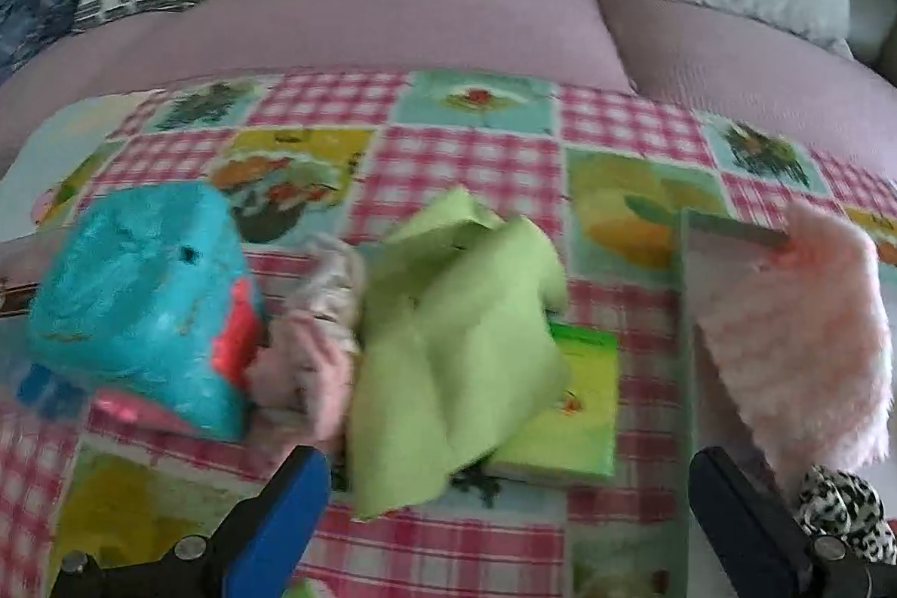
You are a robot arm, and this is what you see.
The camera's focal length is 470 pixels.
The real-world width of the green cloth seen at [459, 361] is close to 7.7 cm.
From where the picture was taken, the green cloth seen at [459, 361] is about 15.7 cm away.
